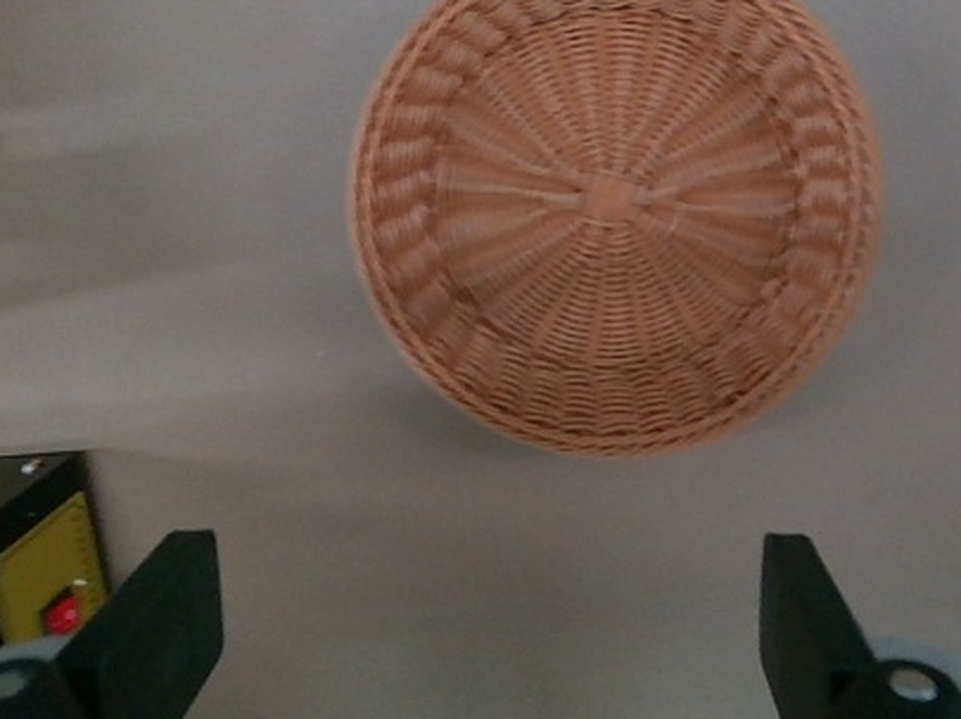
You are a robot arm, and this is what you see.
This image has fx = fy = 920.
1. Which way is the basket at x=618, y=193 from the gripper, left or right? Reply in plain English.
Confirmed: right.
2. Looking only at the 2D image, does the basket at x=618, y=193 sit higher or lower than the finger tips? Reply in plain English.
In the 2D image, the basket at x=618, y=193 appears higher than the finger tips.
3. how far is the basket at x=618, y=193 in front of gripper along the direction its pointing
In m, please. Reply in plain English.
Estimated 0.396 m.
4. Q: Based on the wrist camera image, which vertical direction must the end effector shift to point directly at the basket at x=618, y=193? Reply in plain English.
Looks like up.
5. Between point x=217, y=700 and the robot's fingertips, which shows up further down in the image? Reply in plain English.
Point x=217, y=700 is further down in the image.
